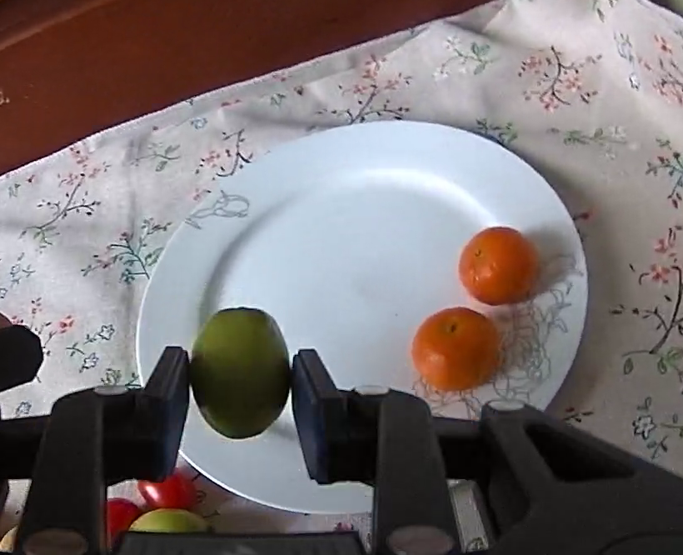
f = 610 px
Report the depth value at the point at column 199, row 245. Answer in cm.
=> about 31.3 centimetres
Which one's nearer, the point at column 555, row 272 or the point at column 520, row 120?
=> the point at column 555, row 272
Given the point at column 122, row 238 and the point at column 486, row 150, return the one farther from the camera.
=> the point at column 122, row 238
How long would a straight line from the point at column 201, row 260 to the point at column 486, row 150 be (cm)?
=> about 15.3 centimetres
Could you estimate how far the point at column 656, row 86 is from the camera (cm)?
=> about 27.9 centimetres
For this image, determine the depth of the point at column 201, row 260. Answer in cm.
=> about 30.8 centimetres
